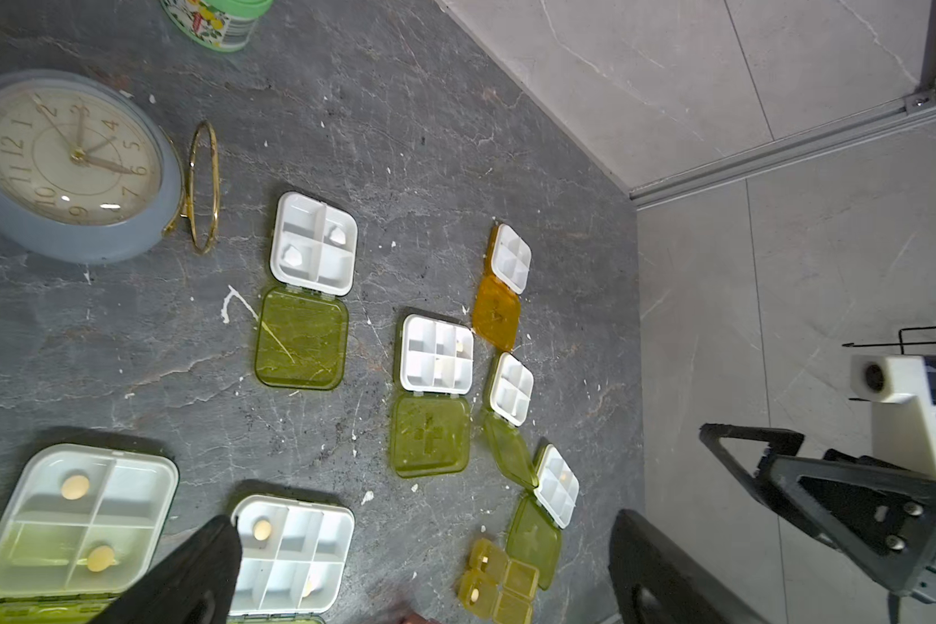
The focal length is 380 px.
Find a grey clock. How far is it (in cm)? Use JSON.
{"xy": [65, 164], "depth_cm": 18.2}
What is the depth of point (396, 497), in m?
0.343
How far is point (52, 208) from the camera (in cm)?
17.8
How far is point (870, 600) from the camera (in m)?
0.531
